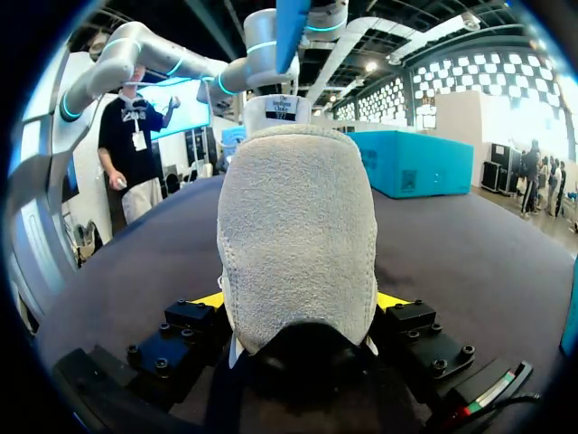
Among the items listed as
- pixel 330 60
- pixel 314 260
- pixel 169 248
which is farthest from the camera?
pixel 330 60

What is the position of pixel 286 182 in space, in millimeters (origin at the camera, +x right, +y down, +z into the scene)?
(-6, -16, 74)

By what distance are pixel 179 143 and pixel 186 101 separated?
2.337 m

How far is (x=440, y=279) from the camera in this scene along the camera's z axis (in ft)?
0.473

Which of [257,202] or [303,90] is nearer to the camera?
[257,202]

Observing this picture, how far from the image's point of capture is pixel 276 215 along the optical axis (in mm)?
74

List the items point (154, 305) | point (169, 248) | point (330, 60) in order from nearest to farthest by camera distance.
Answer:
point (154, 305), point (169, 248), point (330, 60)

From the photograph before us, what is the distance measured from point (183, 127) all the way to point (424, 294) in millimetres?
2063

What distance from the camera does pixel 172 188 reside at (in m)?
2.729

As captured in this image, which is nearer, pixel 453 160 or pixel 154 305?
pixel 154 305

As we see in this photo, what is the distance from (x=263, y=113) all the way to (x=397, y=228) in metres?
0.229

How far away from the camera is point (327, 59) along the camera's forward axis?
4.384 meters

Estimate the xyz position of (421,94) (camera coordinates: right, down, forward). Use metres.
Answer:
(3.695, -3.942, 4.004)

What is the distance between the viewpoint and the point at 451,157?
1.097 ft

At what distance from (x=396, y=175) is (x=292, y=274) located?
13.87 inches

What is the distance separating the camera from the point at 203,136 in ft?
12.108

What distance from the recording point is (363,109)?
246.08 inches

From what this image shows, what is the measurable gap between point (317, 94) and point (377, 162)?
24.715ft

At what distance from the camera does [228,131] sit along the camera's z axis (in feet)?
8.652

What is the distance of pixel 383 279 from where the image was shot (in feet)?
0.527

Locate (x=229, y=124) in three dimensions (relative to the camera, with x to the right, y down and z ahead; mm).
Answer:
(-2016, -2750, 4572)

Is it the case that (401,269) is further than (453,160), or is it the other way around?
(453,160)

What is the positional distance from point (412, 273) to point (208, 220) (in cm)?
33.1
